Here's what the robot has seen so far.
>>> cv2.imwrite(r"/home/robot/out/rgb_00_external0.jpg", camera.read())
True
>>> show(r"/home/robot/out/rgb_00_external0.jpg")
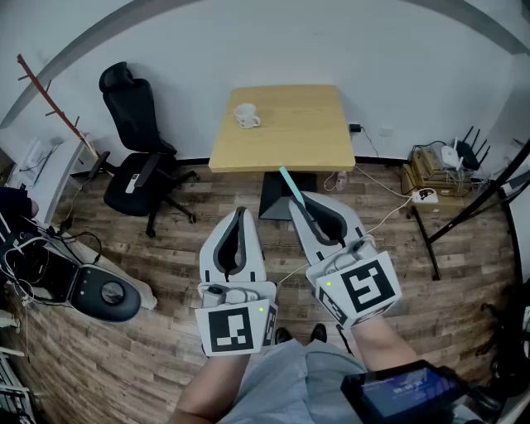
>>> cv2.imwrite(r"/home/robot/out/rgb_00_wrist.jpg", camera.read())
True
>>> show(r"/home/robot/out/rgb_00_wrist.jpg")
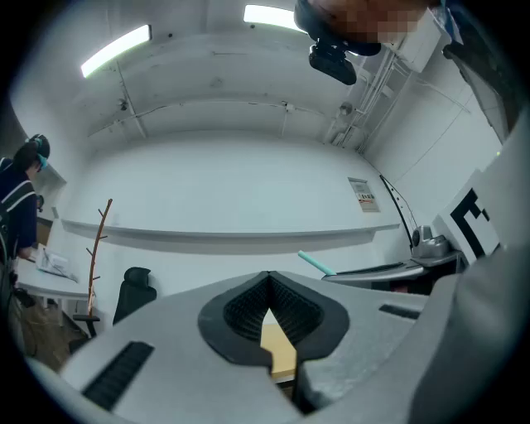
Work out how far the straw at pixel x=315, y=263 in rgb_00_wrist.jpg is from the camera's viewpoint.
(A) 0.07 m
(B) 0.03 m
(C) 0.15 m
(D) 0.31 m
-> C
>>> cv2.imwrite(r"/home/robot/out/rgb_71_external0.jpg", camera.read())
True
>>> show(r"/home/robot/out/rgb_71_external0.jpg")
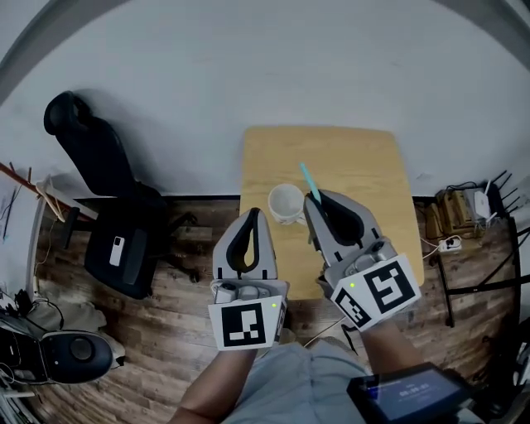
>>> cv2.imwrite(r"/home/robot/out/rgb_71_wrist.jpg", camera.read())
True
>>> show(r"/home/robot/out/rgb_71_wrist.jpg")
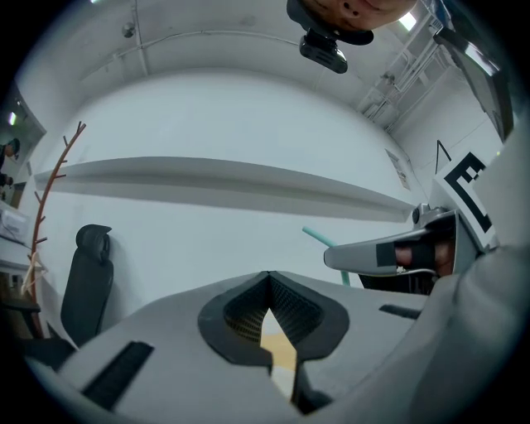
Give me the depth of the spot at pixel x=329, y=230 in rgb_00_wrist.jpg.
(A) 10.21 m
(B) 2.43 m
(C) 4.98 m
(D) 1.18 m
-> D
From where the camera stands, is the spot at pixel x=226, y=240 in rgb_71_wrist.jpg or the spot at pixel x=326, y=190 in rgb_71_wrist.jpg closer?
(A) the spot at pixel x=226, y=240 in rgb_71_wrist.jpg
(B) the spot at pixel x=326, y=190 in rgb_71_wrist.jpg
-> A
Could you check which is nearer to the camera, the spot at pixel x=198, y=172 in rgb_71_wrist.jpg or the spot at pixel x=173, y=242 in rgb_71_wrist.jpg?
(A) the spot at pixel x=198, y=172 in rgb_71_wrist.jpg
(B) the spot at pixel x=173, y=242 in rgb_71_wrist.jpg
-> B
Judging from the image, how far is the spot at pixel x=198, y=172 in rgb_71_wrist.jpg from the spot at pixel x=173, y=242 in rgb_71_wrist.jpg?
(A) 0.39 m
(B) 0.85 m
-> A
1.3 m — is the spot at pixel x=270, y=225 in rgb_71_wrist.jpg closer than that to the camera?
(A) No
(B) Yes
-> B
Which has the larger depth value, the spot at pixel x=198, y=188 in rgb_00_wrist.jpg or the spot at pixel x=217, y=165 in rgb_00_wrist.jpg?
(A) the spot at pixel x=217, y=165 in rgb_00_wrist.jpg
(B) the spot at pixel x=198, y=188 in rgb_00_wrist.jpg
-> A
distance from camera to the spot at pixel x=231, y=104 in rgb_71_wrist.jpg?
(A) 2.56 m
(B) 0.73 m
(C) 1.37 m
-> B
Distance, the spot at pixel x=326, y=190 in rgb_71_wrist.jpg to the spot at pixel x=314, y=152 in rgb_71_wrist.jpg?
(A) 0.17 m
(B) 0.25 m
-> B
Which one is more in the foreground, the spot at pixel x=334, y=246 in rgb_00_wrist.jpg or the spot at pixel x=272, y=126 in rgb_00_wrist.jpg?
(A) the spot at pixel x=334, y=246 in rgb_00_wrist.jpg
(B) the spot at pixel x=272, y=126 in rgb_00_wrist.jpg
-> A
